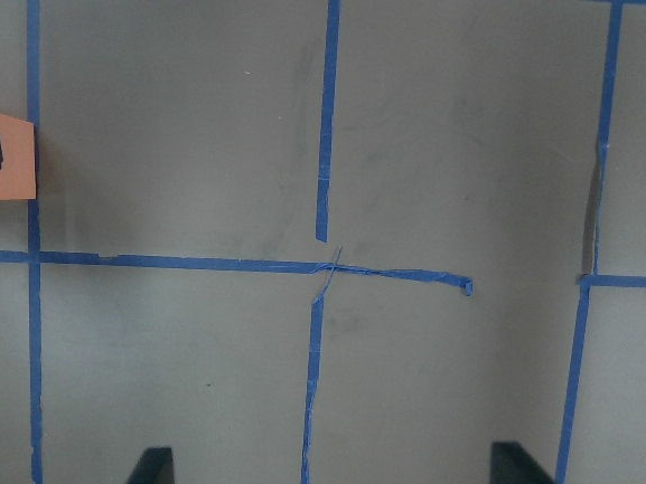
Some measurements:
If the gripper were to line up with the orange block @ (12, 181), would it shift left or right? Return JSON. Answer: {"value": "left"}
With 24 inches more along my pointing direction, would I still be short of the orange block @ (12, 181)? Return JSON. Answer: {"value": false}
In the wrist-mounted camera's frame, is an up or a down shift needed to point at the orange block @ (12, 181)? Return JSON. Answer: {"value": "up"}
